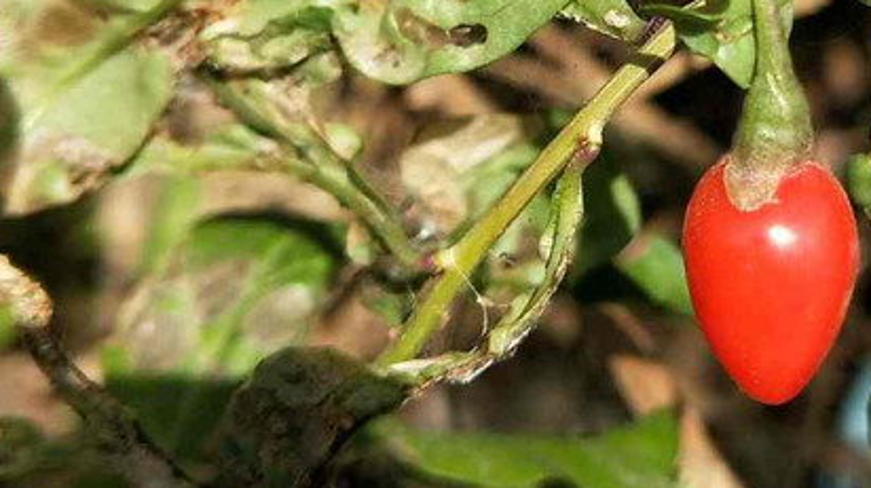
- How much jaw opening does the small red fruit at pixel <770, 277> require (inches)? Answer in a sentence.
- Edge to edge, the small red fruit at pixel <770, 277> spans 0.4 in.
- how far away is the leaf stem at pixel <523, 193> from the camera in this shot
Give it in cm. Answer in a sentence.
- Looking through the camera, the leaf stem at pixel <523, 193> is about 17.5 cm away.
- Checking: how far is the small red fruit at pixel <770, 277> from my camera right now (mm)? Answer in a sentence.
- In this image, the depth of the small red fruit at pixel <770, 277> is roughly 167 mm.
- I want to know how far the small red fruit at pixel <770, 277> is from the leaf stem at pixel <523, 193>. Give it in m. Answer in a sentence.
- The distance of the small red fruit at pixel <770, 277> from the leaf stem at pixel <523, 193> is about 0.018 m.
